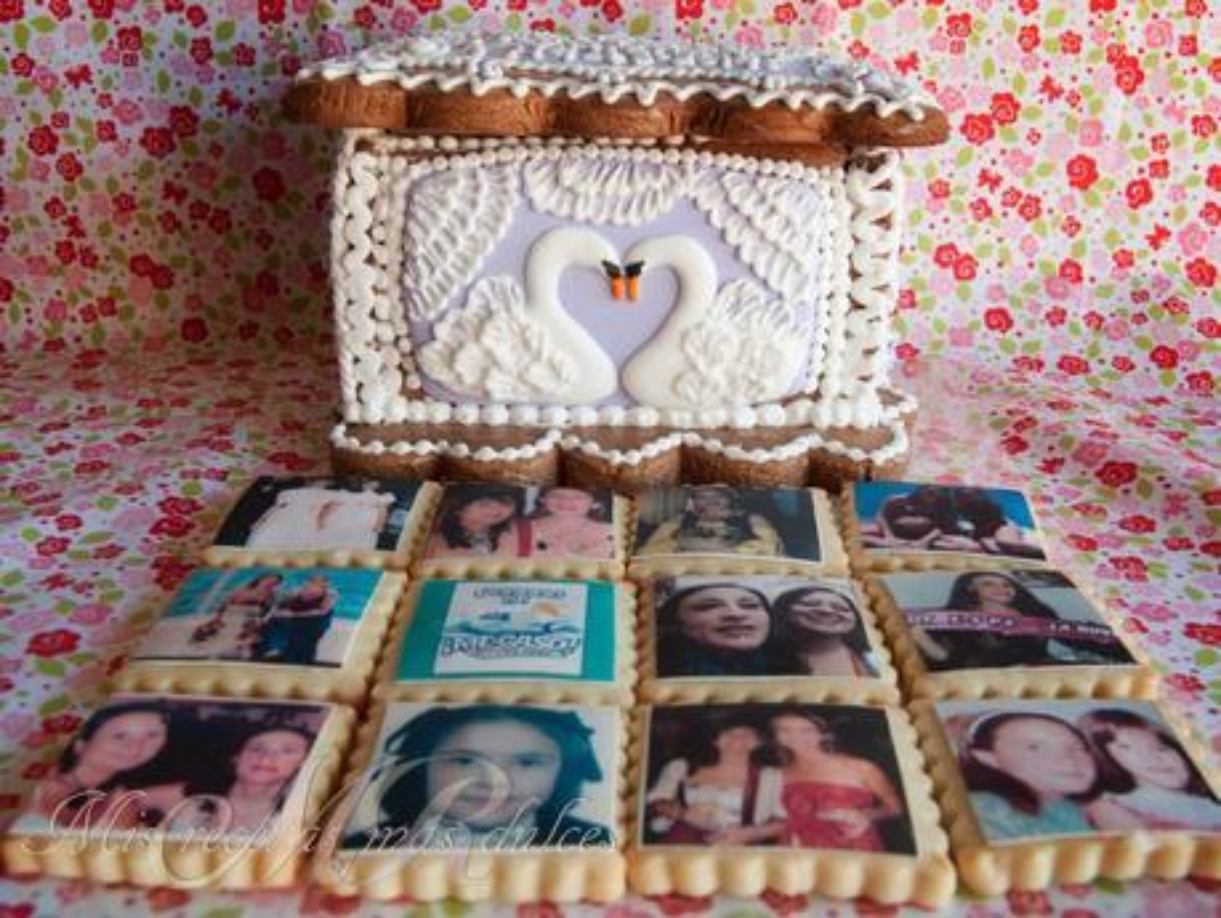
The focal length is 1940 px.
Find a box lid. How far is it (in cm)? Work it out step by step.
Position in the image: (615, 91)
Opposite edges: (296, 81), (940, 113)
Span in pixels = sqrt((940 - 296)**2 + (113 - 81)**2) = 645 px
Physical span ~ 17.0 cm
Depth = focal length * physical span / span in pixels = 1940 * 17.0 / 645 = 51.1 cm
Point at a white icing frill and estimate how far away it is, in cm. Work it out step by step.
Position in the image: (629, 70)
Opposite edges: (304, 70), (932, 102)
Span in pixels = sqrt((932 - 304)**2 + (102 - 70)**2) = 629 px
Physical span ~ 17.0 cm
Depth = focal length * physical span / span in pixels = 1940 * 17.0 / 629 = 52.4 cm
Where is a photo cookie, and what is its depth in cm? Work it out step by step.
Position in the image: (786, 804)
Opposite edges: (637, 791), (937, 820)
Span in pixels = sqrt((937 - 637)**2 + (820 - 791)**2) = 301 px
Physical span ~ 6.4 cm
Depth = focal length * physical span / span in pixels = 1940 * 6.4 / 301 = 41.2 cm
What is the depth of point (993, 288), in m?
0.663
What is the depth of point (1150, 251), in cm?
65.7
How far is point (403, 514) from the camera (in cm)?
51.4
